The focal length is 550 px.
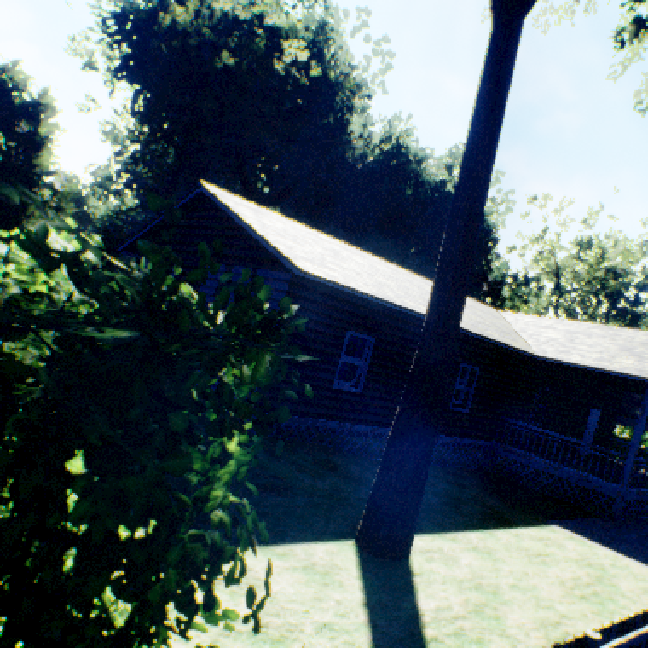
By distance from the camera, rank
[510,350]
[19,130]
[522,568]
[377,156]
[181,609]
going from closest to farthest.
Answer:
[181,609] → [522,568] → [510,350] → [377,156] → [19,130]

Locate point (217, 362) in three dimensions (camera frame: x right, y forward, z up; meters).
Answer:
(-0.43, 2.35, -0.17)

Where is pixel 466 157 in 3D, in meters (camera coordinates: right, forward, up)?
(2.42, 9.11, 2.77)

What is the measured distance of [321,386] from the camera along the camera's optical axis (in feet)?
46.9

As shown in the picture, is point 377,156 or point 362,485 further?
point 377,156

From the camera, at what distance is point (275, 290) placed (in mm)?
13746

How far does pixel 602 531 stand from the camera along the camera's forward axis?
13674 mm

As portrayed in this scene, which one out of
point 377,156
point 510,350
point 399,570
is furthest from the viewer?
point 377,156

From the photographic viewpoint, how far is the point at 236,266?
15.6 m

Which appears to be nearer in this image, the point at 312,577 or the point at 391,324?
the point at 312,577

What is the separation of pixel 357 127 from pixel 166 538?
52993 millimetres

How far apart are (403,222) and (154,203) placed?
4938 cm

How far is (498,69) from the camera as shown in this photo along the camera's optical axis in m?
9.14

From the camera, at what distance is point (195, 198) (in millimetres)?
17979

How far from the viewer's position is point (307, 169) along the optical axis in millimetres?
47203

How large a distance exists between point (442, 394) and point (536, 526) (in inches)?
252

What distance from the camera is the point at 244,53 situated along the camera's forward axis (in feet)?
120

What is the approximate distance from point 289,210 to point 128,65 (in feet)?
55.2

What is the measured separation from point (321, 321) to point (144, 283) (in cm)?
1212

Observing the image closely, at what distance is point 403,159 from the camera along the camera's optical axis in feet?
166

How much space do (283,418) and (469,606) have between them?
6.55 m

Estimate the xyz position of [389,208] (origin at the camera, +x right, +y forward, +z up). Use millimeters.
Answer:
(6311, 51104, 10595)

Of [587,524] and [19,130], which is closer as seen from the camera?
[587,524]
